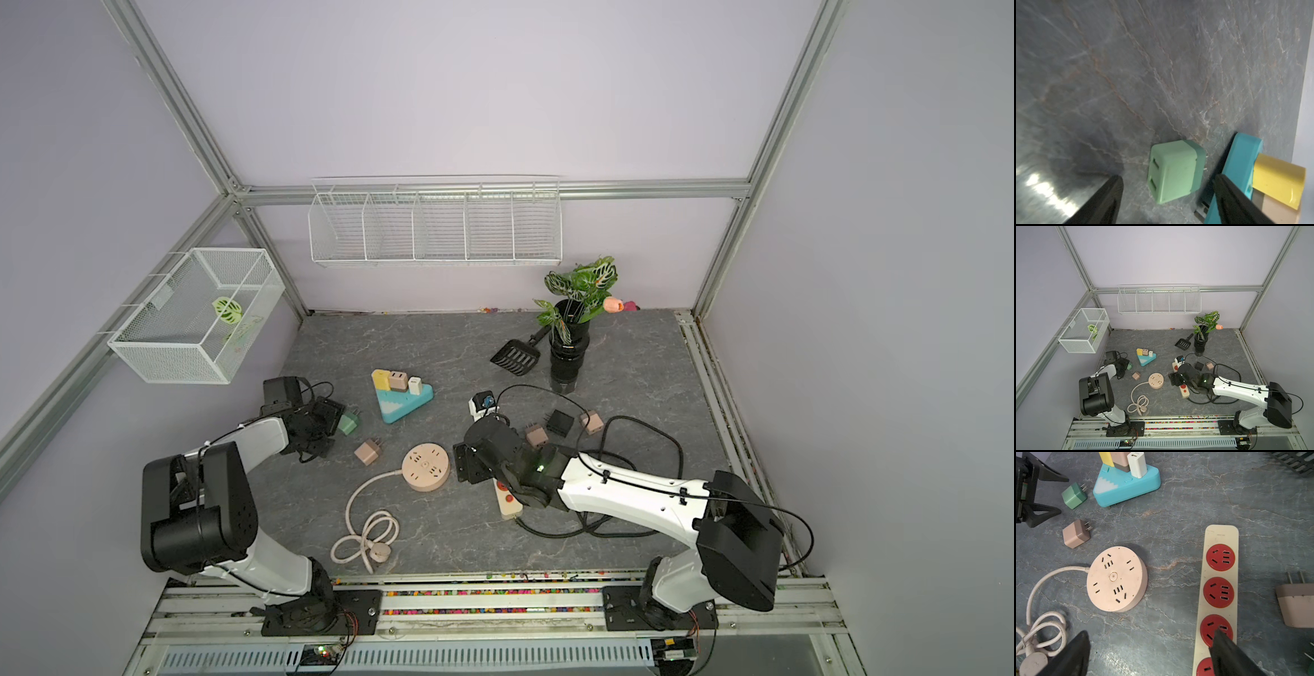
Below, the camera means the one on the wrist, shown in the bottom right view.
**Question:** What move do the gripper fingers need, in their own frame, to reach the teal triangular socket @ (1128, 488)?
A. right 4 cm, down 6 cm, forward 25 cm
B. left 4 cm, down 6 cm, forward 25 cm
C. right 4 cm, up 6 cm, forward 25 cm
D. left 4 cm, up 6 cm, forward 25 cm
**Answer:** D

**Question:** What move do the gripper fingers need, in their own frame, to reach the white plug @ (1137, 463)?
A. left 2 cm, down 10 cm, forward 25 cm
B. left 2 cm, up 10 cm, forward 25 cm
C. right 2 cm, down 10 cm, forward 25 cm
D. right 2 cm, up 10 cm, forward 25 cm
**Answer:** B

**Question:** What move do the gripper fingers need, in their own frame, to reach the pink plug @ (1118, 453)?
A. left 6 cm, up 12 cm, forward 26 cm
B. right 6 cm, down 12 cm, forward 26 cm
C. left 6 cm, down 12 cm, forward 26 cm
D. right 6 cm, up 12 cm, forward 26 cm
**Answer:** A

